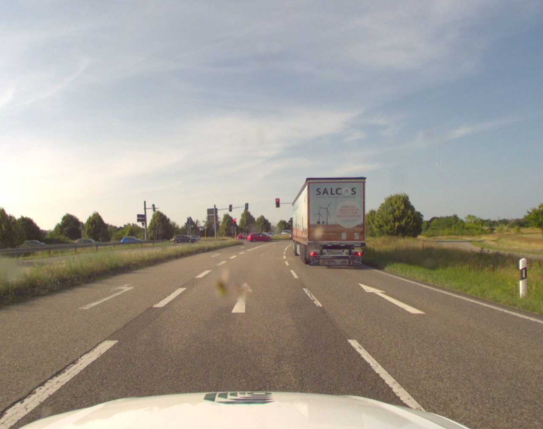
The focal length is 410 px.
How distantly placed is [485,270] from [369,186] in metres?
5.90

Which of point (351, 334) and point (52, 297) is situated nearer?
point (351, 334)

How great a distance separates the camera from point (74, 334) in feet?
20.3

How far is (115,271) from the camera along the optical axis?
16.2 m

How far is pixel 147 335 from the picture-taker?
20.5 ft

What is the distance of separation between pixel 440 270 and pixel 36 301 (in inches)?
540

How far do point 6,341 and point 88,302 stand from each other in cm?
357

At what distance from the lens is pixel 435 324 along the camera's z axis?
23.7 feet

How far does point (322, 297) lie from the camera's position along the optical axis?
9992 millimetres

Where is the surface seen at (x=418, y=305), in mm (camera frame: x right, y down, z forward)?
(3072, 1925, 9051)

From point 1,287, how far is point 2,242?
34.5 meters

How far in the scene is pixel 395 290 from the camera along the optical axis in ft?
37.8

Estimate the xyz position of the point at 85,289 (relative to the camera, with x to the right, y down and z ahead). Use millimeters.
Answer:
(-5409, 2139, 11424)

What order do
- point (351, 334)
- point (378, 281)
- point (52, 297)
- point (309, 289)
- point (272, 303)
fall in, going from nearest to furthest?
point (351, 334) < point (272, 303) < point (52, 297) < point (309, 289) < point (378, 281)

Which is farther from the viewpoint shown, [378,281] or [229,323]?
[378,281]

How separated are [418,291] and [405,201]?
5325 cm

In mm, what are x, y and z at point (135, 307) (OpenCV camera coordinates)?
(-2931, 1983, 8559)

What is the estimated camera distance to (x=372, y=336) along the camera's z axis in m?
6.19

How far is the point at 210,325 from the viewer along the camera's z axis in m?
6.89

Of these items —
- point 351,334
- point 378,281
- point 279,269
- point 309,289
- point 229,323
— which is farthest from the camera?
point 279,269

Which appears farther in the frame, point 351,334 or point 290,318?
point 290,318

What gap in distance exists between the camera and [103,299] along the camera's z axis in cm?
968

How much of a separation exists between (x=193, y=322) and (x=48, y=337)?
240 centimetres
